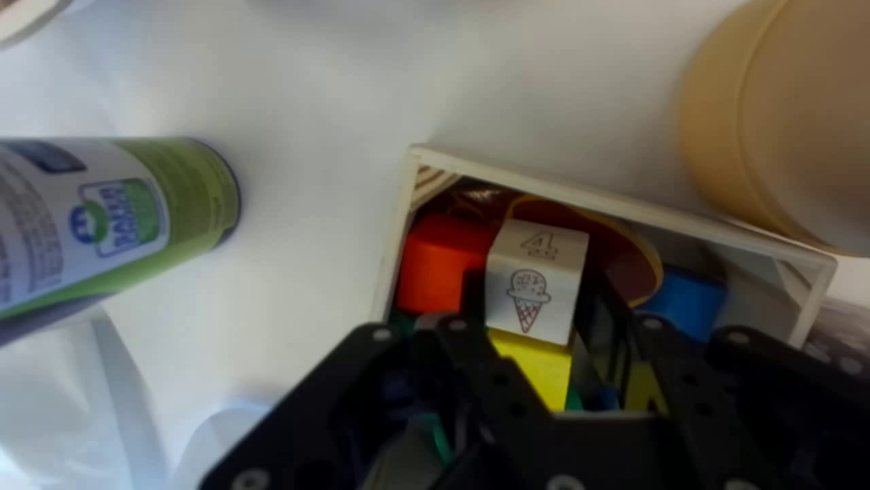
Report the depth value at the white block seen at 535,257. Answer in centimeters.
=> 15.9 centimeters
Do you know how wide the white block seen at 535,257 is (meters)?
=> 0.029 meters
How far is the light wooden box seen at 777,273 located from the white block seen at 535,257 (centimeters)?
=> 7.6 centimeters
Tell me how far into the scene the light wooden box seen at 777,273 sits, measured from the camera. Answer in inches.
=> 6.2 inches
